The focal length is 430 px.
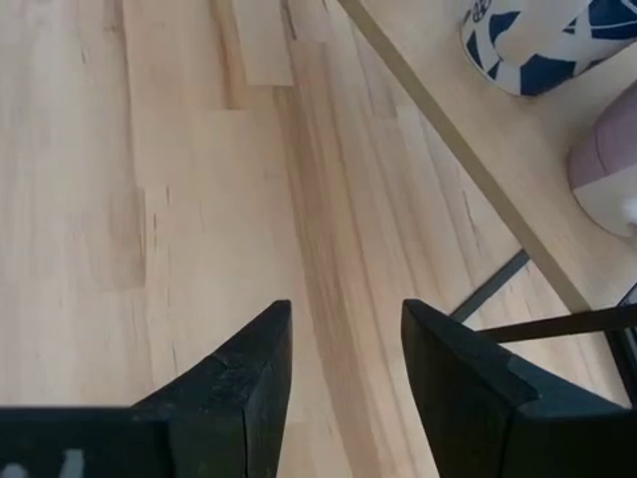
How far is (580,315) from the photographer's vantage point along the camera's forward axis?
0.692 feet

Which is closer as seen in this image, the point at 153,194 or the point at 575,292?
the point at 575,292

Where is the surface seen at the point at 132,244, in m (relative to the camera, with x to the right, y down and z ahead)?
(-0.127, 0.004, 0.289)

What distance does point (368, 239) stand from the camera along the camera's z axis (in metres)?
0.351

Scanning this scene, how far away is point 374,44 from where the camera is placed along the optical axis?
23.3 cm

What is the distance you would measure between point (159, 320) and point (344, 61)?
0.938 ft

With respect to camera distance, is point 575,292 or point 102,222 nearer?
point 575,292

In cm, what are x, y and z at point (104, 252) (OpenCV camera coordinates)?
(-14.2, 0.9, 28.2)

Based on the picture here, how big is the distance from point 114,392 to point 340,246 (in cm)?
18.6

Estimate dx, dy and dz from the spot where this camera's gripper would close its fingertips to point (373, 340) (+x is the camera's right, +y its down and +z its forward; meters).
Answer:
(0.032, 0.057, 0.215)

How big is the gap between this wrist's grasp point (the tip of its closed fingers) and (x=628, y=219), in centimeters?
16.3

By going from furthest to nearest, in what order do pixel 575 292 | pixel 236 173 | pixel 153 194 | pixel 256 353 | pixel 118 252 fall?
pixel 236 173 → pixel 153 194 → pixel 118 252 → pixel 575 292 → pixel 256 353

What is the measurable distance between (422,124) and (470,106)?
190 millimetres

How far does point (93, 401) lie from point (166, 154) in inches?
6.89

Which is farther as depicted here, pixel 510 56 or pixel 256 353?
pixel 510 56

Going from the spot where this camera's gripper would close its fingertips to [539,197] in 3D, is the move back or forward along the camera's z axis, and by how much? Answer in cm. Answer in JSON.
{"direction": "forward", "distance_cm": 11.1}

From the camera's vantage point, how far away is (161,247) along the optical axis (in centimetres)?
29.5

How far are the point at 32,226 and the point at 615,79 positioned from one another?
0.388m

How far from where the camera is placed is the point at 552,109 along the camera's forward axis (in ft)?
0.811

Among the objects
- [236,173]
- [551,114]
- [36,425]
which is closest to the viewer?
[36,425]

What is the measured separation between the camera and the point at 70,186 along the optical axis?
0.289 meters

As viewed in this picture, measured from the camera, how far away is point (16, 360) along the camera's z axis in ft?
0.806

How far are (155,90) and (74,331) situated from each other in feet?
0.621

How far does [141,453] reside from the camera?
3.5 centimetres

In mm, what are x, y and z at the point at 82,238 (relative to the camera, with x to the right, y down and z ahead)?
(-156, 0, 281)

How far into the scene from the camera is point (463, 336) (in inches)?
3.29

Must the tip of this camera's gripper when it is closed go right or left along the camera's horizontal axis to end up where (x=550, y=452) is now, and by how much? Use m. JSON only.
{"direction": "right", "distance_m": 0.019}
